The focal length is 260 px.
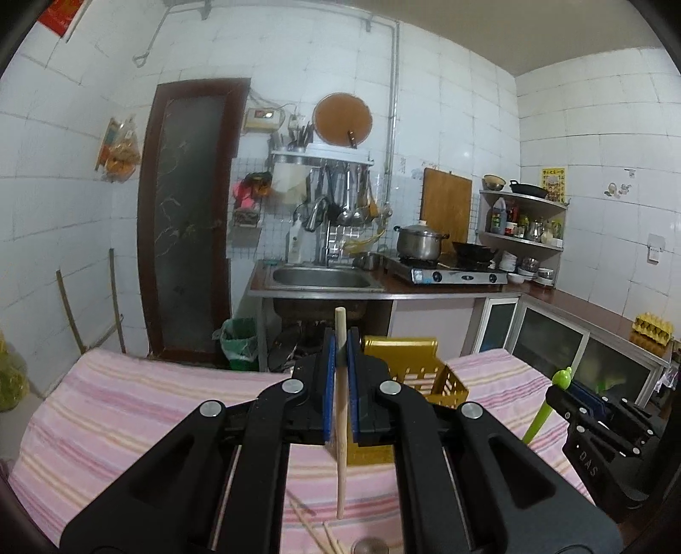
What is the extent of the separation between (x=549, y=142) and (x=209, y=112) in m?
2.550

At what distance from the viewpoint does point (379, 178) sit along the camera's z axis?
1.555m

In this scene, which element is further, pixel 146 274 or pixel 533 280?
pixel 533 280

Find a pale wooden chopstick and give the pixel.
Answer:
[341,469]

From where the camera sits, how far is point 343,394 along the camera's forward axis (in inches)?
4.35

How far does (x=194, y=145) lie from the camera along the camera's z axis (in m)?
1.271

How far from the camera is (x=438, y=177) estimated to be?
163.9 centimetres

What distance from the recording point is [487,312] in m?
1.295

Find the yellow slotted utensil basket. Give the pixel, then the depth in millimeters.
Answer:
(417,371), 341 millimeters

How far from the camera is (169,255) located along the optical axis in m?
1.390

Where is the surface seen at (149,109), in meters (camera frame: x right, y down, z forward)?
(-1.219, -1.035, 1.100)

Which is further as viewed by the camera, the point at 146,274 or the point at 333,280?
the point at 146,274

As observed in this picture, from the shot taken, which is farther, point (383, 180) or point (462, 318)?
point (383, 180)

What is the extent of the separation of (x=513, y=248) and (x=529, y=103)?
1405 millimetres

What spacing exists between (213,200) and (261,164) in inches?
13.93

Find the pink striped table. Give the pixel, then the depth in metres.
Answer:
(149, 405), 0.300 metres

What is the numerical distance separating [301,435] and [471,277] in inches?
56.17

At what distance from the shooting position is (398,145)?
1.546 meters

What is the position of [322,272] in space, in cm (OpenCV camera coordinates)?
(-9.2, 0.5, 137.7)

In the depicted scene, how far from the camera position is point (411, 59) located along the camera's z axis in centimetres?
141.1
